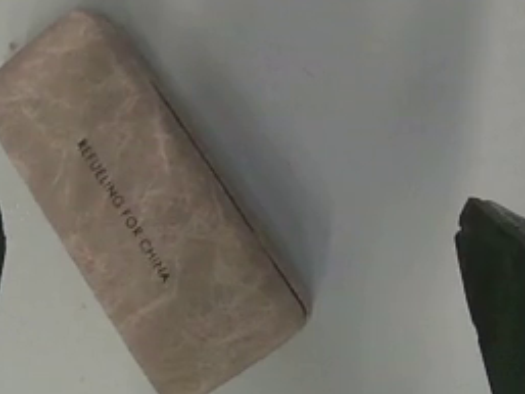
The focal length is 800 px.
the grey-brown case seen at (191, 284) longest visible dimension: 156mm
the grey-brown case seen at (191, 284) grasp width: 66mm
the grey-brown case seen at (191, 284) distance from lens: 309mm
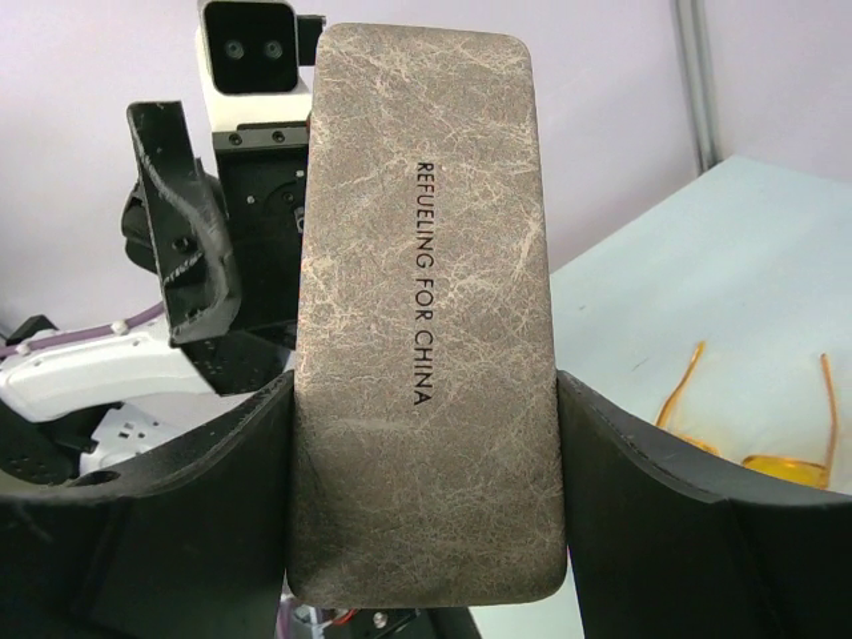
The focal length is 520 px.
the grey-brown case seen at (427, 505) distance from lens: 117mm
